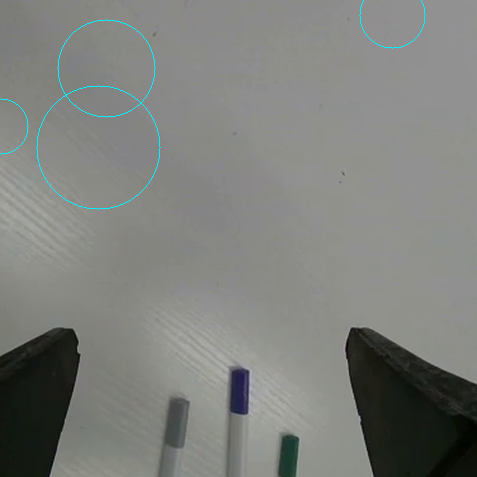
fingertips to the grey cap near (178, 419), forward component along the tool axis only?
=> about 56 mm
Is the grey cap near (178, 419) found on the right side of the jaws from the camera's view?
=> no
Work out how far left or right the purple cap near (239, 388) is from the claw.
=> right by 12 mm
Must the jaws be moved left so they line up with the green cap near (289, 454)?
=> no
